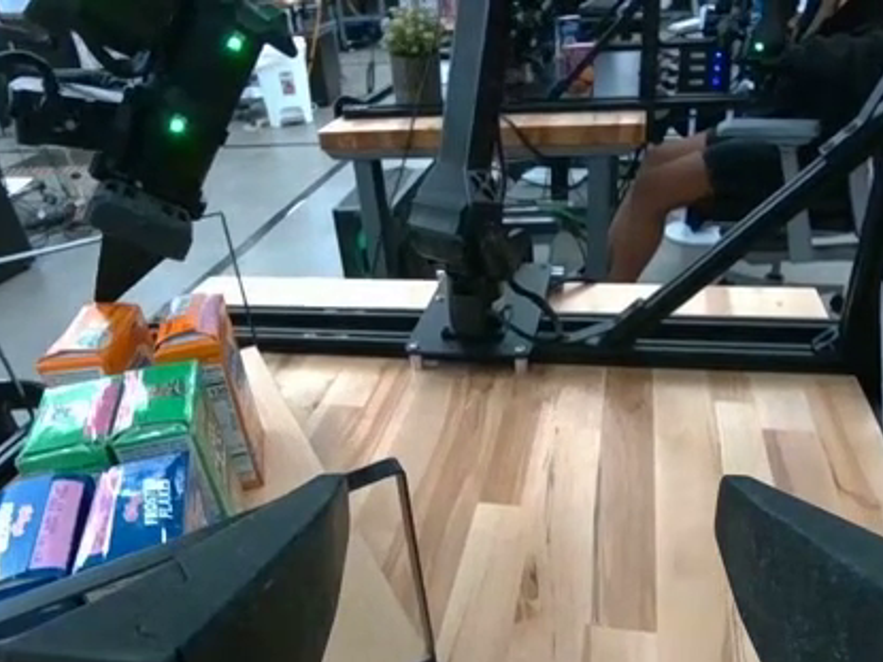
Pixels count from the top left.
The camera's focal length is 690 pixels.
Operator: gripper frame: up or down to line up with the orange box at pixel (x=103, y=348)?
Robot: down
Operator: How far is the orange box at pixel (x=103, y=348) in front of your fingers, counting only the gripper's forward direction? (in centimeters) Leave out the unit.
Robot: 31
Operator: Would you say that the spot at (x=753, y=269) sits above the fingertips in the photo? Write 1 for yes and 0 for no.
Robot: 1
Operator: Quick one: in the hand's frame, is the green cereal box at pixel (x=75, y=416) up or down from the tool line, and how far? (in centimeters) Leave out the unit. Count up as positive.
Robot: -8
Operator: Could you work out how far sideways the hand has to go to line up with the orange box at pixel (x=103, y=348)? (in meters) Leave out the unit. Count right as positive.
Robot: -0.24
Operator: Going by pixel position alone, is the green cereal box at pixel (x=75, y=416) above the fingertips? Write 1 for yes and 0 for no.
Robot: 1
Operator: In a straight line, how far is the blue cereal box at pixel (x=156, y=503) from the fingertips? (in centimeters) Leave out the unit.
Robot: 24
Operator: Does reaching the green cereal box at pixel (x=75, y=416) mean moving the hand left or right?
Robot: left
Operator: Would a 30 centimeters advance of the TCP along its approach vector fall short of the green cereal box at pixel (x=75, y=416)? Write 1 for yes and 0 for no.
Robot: 0
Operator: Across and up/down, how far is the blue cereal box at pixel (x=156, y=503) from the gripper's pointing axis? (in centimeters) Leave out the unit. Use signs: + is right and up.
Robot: -15, -9
